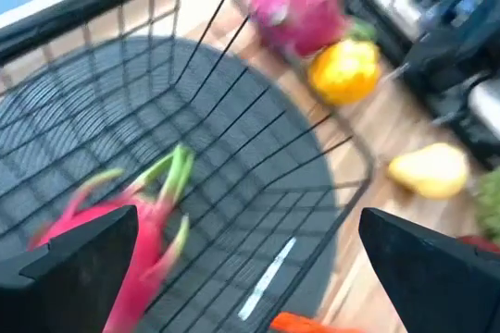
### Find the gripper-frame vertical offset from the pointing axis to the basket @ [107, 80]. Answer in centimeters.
3.7 centimeters up.

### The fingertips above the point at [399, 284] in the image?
Yes.

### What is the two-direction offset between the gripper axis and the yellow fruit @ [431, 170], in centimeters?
25.5 centimeters right, 7.9 centimeters down.

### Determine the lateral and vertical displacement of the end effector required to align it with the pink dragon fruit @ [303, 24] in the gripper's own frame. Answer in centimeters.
7.7 centimeters right, 9.6 centimeters up.

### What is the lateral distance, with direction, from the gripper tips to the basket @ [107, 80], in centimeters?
13.6 centimeters left.

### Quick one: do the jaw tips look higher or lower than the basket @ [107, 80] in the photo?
Lower.

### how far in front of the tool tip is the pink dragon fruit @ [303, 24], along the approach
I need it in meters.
0.291 meters.

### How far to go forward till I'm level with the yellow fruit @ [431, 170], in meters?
0.270 meters.

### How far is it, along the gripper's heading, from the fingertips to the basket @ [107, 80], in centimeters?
22.6 centimeters.

